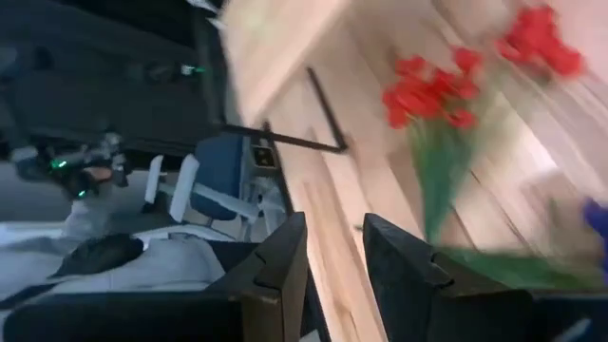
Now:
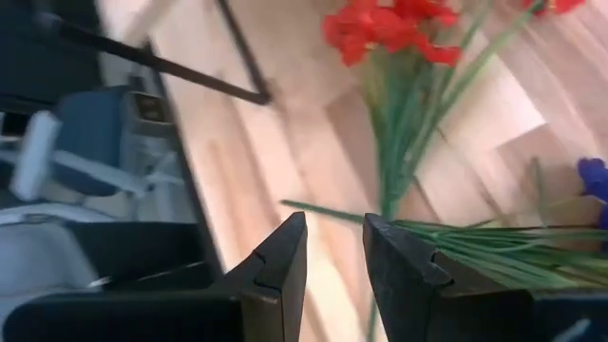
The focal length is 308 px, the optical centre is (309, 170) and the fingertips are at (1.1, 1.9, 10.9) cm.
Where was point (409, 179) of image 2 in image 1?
[450, 213]
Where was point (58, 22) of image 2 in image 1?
[220, 124]
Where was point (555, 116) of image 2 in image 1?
[568, 166]
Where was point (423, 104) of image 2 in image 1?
[456, 152]
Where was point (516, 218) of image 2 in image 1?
[538, 249]
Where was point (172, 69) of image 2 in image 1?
[281, 138]
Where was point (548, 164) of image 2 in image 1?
[564, 206]
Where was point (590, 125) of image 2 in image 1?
[598, 175]
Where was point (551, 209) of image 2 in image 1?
[567, 242]
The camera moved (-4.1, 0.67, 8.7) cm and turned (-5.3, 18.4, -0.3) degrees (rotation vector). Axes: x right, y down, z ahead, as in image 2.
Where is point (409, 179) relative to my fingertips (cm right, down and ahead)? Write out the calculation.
Match in image 1: (450, 213)
Lens distortion: small
Without the rotation = (450, 213) rotated by (5.3, -18.4, 0.3) degrees = (342, 182)
Shift in x = 342 - 409 = -67 px
Pixels from centre = 342 - 309 = 33 px
Depth = (focal length · move right - pixels from centre · move ahead) / shift = (308 · (-4.1) - 33 · 8.7) / (-67) = (-1262.8 - 287.1) / (-67) = -1549.9 / (-67) = 23.1 cm
Right of the camera = (x - centre x) · depth / focal length = (409 - 309) · 23.1 / 308 = 7.5 cm
Down from the camera = (y - centre y) · depth / focal length = (179 - 170) · 23.1 / 308 = 0.7 cm
Offset = (right, down, depth) - fingertips = (7.5, 0.7, 23.1) - (1.1, 1.9, 10.9) = (6.4, -1.2, 12.2) cm
Between the fingers? no
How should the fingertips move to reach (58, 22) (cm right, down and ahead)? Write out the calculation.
Match in image 1: (220, 124)
Lens distortion: small
Without the rotation = (220, 124) rotated by (5.3, -18.4, 0.3) degrees = (94, 83)
Shift in y = 83 - 22 = 61 px
Pixels from centre = 83 - 170 = -87 px
Depth = (focal length · move down - pixels from centre · move ahead) / shift = (308 · 0.67 - (-87) · 8.7) / 61 = (206.36 - (-756.9)) / 61 = 963.26 / 61 = 15.8 cm
Right of the camera ≈ -13.1 cm
Down from the camera ≈ -7.7 cm
Offset = (right, down, depth) - fingertips = (-13.1, -7.7, 15.8) - (1.1, 1.9, 10.9) = (-14.2, -9.6, 4.9) cm
Between the fingers? no
